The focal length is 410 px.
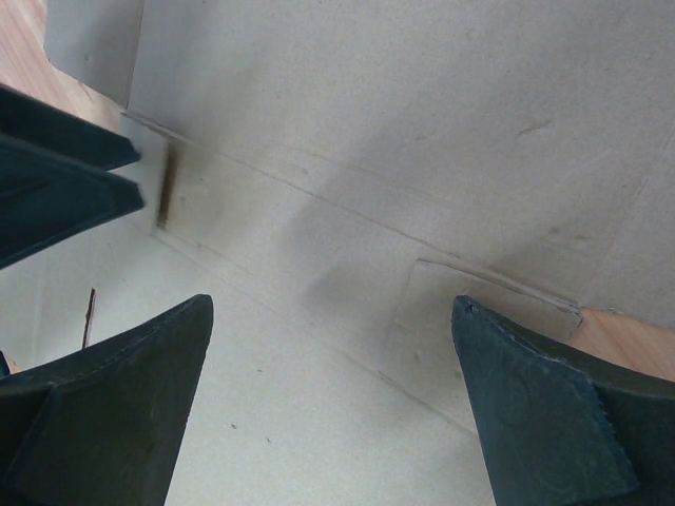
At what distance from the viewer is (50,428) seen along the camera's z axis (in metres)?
0.067

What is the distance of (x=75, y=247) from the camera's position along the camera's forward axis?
0.284 m

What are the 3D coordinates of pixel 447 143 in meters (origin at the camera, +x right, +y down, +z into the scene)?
(0.042, -0.039, 0.151)

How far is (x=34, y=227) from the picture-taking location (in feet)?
0.527

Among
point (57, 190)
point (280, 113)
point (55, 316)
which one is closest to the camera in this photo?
point (57, 190)

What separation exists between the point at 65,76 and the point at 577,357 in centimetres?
32.3

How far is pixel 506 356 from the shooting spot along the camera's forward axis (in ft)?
0.337

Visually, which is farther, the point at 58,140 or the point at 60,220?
the point at 58,140

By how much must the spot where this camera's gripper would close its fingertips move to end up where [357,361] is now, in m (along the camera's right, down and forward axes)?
(0.016, 0.029, 0.031)

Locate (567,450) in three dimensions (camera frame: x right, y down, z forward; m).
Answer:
(0.043, 0.037, 0.075)

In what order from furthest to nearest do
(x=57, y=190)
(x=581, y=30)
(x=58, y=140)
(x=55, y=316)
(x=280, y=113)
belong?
(x=55, y=316), (x=58, y=140), (x=280, y=113), (x=57, y=190), (x=581, y=30)

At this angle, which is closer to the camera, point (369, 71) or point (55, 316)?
point (369, 71)

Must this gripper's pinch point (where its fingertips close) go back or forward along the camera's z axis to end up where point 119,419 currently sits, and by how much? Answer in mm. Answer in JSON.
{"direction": "back", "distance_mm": 61}

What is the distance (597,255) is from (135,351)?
13.8cm

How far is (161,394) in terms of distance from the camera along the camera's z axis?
10.9 cm

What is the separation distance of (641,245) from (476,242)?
0.163 feet

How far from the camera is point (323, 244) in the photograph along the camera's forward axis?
0.182 m

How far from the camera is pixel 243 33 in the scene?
0.631 feet

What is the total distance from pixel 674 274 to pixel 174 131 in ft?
0.741

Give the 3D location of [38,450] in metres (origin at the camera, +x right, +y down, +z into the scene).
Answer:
(-0.047, 0.032, 0.065)

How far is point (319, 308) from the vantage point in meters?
0.187

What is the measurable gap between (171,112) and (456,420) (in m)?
0.206

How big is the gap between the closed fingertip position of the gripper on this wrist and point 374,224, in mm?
43

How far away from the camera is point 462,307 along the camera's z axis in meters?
0.140

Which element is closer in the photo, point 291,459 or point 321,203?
point 321,203

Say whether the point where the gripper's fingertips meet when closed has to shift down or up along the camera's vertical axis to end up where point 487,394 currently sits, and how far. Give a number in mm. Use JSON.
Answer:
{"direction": "down", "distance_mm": 21}

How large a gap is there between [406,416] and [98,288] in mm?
220
